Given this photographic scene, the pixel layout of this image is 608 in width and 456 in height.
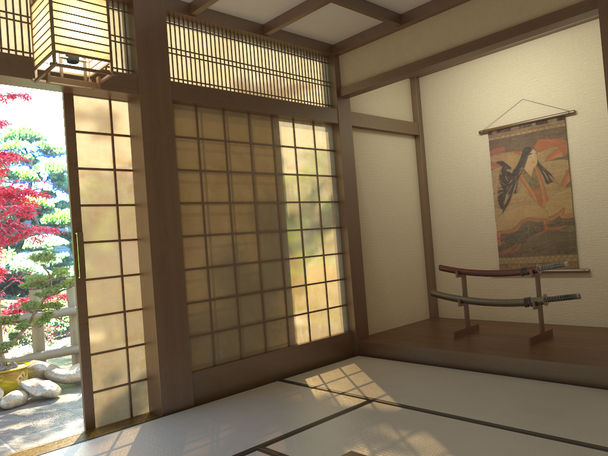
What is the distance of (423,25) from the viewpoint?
14.5ft

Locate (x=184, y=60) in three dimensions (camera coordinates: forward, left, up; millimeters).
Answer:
(4047, 915, 1285)

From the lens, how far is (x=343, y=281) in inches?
201

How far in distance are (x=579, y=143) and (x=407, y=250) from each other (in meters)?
1.99

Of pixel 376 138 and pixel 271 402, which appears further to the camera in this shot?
pixel 376 138

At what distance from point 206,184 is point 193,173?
0.14 meters

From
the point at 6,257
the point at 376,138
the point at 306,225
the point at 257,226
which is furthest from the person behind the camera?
the point at 6,257

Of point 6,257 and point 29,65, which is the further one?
point 6,257

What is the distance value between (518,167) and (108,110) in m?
3.84

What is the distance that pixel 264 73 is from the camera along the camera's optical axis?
4.59m

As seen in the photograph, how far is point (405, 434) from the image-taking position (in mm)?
2920

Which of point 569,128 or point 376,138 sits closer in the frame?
point 569,128

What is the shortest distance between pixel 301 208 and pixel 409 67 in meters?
1.54

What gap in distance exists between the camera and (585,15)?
11.6ft

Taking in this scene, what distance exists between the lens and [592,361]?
11.9 feet

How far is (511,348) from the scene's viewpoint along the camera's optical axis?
166 inches

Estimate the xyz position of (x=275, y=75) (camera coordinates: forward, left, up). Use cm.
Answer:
(467, 26, 135)

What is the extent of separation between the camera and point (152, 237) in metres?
3.66

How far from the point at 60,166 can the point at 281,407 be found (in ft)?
24.5

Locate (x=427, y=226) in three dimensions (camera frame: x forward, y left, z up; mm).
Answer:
(5983, -1400, 17)

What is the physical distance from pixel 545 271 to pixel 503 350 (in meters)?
1.28

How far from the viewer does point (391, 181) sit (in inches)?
224

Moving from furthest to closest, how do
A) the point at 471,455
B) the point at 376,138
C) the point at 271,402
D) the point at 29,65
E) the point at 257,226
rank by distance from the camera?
the point at 376,138
the point at 257,226
the point at 271,402
the point at 29,65
the point at 471,455
